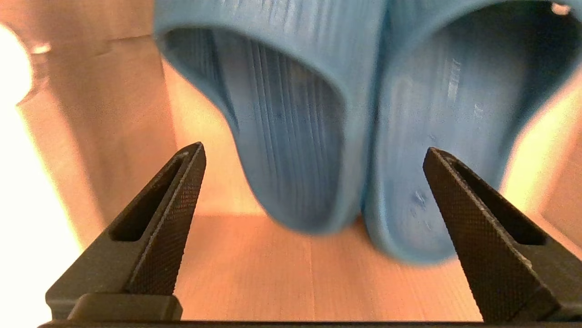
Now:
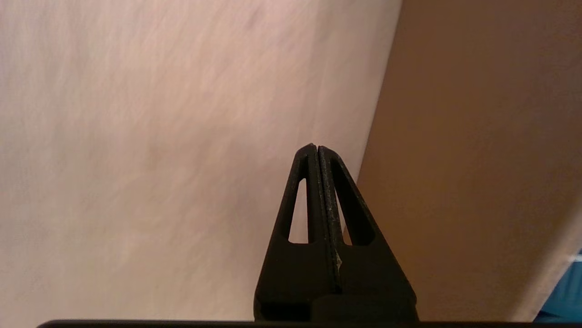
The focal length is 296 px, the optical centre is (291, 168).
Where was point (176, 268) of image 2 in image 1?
out of view
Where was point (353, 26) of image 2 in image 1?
out of view
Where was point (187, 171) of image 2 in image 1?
out of view
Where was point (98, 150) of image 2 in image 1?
out of view
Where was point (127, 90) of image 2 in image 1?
out of view
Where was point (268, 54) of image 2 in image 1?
out of view
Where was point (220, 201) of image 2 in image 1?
out of view
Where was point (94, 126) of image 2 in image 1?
out of view
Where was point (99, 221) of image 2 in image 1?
out of view
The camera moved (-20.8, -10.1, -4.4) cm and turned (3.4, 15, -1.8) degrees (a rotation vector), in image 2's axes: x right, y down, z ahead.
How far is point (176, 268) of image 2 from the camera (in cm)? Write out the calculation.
Same point in image 1: out of view, so can't triangulate
Depth: about 20.9 cm
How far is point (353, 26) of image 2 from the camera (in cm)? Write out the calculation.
Same point in image 1: out of view, so can't triangulate
Depth: about 16.7 cm
